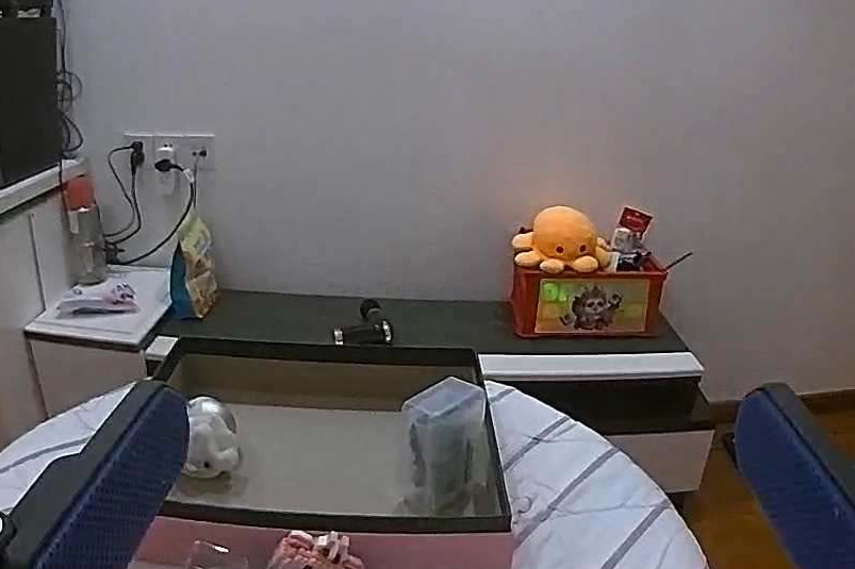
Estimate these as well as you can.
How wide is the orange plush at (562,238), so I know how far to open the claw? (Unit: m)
Somewhere near 0.192 m.

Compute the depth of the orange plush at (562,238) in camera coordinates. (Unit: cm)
Roughly 137.3 cm.

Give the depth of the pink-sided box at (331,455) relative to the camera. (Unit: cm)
I'd say 49.4 cm.

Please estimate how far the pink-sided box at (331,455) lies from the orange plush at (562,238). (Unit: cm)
Just about 94.6 cm.

